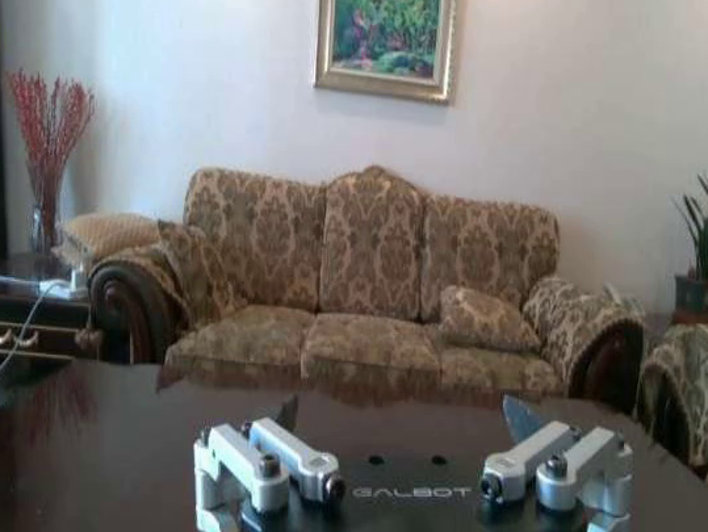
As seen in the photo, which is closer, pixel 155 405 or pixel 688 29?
pixel 155 405

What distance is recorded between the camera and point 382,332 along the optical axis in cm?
193.7

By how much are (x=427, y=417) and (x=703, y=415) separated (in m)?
1.029

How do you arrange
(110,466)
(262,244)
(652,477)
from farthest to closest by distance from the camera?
(262,244), (652,477), (110,466)

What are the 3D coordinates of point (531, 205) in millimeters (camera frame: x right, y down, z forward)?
(1025, -262, 2411)

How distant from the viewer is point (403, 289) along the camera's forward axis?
7.482 ft

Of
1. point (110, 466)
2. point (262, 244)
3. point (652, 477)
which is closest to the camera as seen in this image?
point (110, 466)

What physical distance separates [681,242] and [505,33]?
147.8 centimetres

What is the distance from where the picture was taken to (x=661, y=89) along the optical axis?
2.474m

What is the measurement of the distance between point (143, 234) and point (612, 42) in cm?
277.5

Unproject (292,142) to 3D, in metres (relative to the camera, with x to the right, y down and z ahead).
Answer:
(-0.365, -0.554, 2.578)

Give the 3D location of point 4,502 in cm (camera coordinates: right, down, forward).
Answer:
(-60.0, 30.6, 76.2)

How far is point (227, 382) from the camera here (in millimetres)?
1290

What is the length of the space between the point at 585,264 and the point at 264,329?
1.969m

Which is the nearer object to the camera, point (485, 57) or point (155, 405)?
point (155, 405)

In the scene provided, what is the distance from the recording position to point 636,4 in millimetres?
2429

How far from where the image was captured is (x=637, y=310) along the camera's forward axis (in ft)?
7.463

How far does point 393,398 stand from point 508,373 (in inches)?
26.40

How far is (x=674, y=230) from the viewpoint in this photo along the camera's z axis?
2545 mm

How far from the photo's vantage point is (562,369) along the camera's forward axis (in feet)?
5.643

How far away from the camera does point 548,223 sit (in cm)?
227.8

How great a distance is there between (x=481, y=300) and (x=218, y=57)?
182.4 centimetres
